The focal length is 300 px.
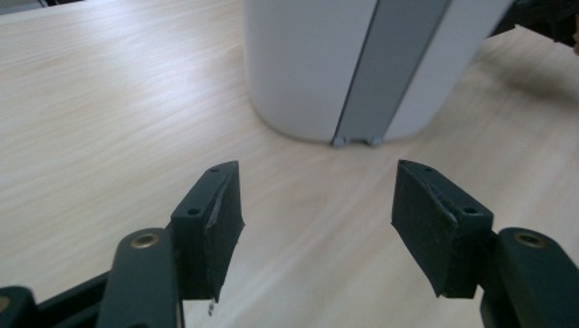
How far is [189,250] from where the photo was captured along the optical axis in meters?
0.071

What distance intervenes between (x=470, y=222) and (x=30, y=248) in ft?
0.703

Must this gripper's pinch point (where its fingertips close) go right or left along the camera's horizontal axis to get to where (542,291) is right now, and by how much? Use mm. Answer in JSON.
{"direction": "right", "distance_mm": 35}

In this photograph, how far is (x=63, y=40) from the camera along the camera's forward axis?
0.955 feet

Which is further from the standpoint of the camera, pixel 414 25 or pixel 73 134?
pixel 73 134

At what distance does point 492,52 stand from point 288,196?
1.097 ft

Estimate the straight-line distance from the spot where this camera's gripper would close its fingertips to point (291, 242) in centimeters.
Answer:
8.0

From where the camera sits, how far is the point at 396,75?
0.194 m

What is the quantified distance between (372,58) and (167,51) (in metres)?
0.211

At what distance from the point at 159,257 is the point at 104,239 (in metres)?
0.139

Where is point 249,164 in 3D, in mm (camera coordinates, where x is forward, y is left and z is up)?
(216, 29, 0)

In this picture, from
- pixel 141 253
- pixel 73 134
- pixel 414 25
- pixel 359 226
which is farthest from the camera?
pixel 73 134

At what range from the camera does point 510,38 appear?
38.5 cm

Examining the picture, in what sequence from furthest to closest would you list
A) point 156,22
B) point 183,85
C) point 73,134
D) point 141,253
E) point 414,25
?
point 156,22
point 183,85
point 73,134
point 414,25
point 141,253

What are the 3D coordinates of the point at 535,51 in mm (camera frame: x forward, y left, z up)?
(370, -310, 142)

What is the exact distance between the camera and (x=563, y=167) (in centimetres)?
24.3

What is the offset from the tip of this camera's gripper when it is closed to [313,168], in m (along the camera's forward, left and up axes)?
(0.105, -0.008, 0.004)

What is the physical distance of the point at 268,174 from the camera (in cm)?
21.2

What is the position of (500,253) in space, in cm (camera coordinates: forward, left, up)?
(6.5, -4.6, -2.0)

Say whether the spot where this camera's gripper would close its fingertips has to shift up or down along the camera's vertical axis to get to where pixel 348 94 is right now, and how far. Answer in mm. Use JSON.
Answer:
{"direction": "up", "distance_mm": 54}

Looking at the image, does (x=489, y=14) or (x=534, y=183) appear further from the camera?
(x=534, y=183)

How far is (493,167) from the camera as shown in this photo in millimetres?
236

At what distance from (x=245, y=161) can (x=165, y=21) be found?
223mm

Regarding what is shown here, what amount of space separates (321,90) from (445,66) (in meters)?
0.085

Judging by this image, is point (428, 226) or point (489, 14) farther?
point (489, 14)

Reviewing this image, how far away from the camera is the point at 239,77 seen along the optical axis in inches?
10.94

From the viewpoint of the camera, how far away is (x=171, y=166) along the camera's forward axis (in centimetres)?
20.9
